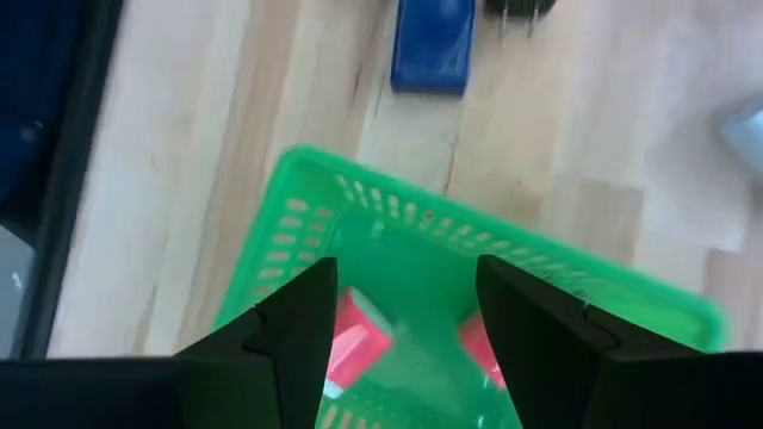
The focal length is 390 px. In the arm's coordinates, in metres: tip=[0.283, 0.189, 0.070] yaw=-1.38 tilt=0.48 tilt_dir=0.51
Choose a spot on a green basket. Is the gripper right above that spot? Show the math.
Green basket: at (407, 238)
Spot straight below the gripper: (429, 265)
Offset right in the image ~ -0.010 m
Offset up in the image ~ 0.013 m
Image right, in the arm's axes = (cos(yaw), sin(yaw)) = (cos(-1.38), sin(-1.38)) = (0.190, -0.982)
Image up, in the arm's axes = (-sin(yaw), cos(yaw)) = (0.982, 0.190)
Move = offset right * image right + offset up * image up = -0.010 * (0.190, -0.982) + 0.013 * (0.982, 0.190) = (0.011, 0.012) m
New position = tip + move = (0.283, 0.189) + (0.011, 0.012) = (0.294, 0.201) m
Length of the move = sqrt(0.011**2 + 0.012**2) = 0.016 m
Lined up (within 0.02 m)? 0.016 < 0.02, so yes
